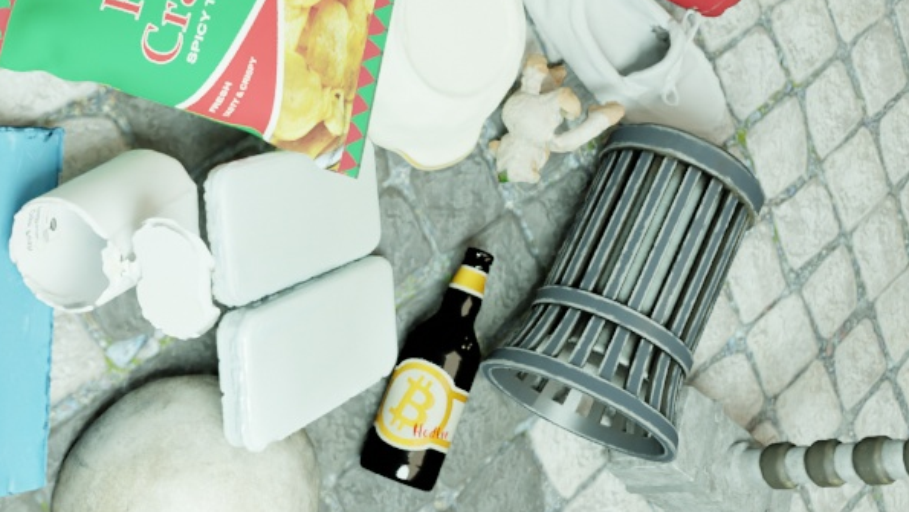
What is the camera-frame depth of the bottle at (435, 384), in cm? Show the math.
Edges: (485, 250), (392, 479)
True span across the view ≈ 18.6 cm
Span in the image = sqrt((485 - 392)^2 + (479 - 250)^2) = 247 px
Focal length ≈ 1400 px
Depth = focal length * true span / span in the image = 1400 * 18.6 / 247 = 105.4 cm
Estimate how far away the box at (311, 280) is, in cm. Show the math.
Edges: (272, 151), (296, 432)
True span across the view ≈ 19.2 cm
Span in the image = sqrt((296 - 272)^2 + (432 - 151)^2) = 282 px
Depth = focal length * true span / span in the image = 1400 * 19.2 / 282 = 95.3 cm
